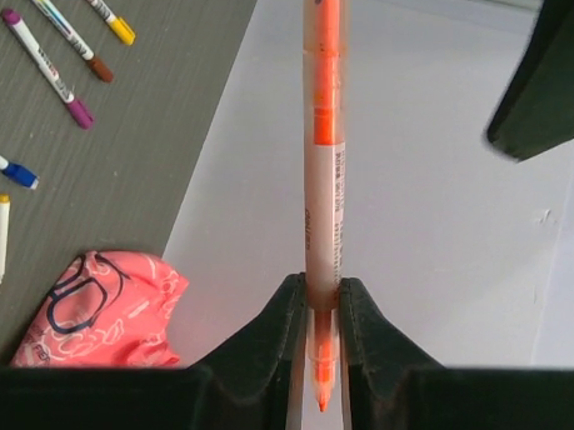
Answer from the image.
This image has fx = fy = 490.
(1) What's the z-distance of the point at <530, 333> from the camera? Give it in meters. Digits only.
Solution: 0.701
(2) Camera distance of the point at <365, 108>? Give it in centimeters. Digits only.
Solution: 80.7
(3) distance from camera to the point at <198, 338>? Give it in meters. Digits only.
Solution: 0.765
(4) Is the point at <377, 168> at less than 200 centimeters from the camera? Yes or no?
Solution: yes
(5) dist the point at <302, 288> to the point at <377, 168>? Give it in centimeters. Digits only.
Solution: 68.1
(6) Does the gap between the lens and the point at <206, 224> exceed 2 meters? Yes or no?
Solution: no
